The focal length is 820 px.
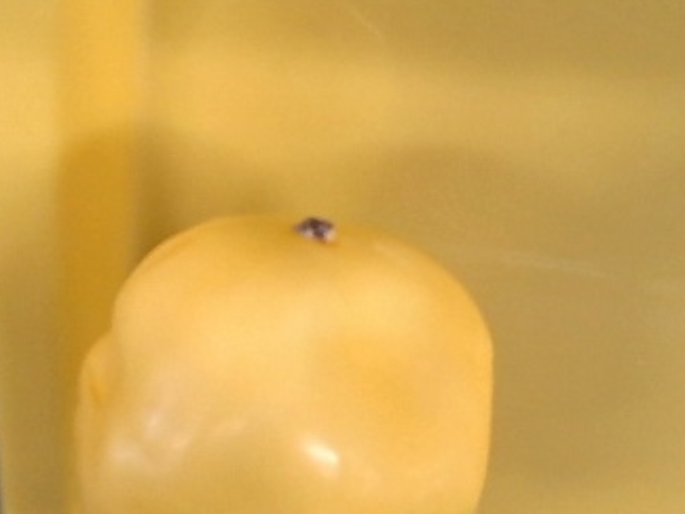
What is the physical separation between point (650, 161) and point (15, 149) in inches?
4.82

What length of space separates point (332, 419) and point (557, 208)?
91 mm

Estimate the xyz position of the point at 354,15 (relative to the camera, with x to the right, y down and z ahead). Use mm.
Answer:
(2, -43, 148)

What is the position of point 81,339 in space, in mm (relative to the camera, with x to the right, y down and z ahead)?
(-53, 17, 163)

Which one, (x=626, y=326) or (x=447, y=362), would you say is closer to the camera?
(x=447, y=362)

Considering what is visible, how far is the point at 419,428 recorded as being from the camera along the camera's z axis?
108 mm

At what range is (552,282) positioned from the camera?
0.185 m

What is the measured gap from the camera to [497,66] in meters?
0.156

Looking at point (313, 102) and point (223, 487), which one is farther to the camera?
point (313, 102)

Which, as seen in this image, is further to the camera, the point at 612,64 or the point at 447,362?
the point at 612,64

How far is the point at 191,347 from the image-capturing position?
0.104m

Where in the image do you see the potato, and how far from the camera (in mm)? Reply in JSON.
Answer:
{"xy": [282, 470], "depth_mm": 100}

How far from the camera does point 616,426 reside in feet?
0.693

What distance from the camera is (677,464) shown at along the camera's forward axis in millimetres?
220

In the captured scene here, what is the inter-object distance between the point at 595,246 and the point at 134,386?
0.112m

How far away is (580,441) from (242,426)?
0.138m

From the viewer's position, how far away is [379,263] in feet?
0.374

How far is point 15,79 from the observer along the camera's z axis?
0.420 ft
